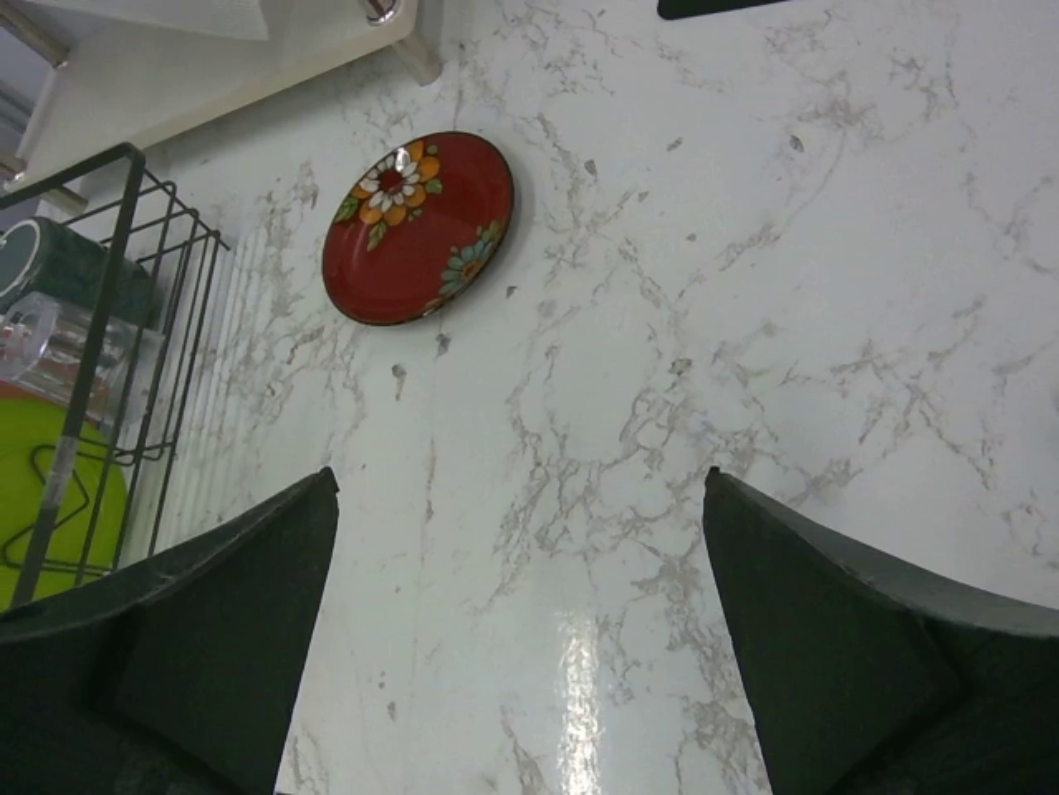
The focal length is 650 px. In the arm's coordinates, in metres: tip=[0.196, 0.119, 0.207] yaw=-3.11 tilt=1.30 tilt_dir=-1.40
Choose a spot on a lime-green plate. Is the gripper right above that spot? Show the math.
Lime-green plate: at (30, 423)
Spot straight below the gripper: (696, 585)
Error right in the picture ≈ -0.418 m
Error up in the picture ≈ 0.117 m
Picture right, in the arm's axes = (cos(yaw), sin(yaw)) = (cos(-3.11), sin(-3.11)) = (-1.000, -0.032)
Picture up, in the arm's axes = (-sin(yaw), cos(yaw)) = (0.032, -1.000)
Move = error right * picture right + error up * picture up = -0.418 * (-1.000, -0.032) + 0.117 * (0.032, -1.000) = (0.422, -0.104) m
New position = tip + move = (0.196, 0.119) + (0.422, -0.104) = (0.618, 0.015) m
Length of the move = sqrt(0.422^2 + (-0.104)^2) = 0.435 m
Lined up (within 0.02 m)? 0.435 >= 0.02, so no
